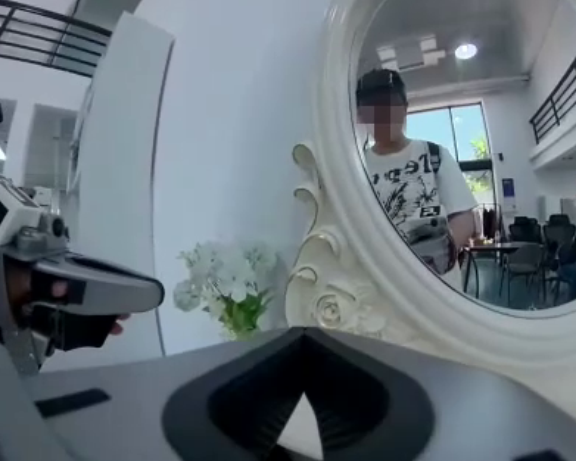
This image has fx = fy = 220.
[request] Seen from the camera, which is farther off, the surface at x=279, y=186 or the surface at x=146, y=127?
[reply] The farther one is the surface at x=146, y=127.
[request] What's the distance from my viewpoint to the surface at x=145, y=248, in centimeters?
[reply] It's 73.8 centimetres away.
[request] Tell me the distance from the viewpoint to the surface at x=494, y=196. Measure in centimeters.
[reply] Its depth is about 19.9 centimetres.
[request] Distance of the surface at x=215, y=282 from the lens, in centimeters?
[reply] Depth: 27.5 centimetres.
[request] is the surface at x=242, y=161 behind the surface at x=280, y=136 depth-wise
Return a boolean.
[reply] true
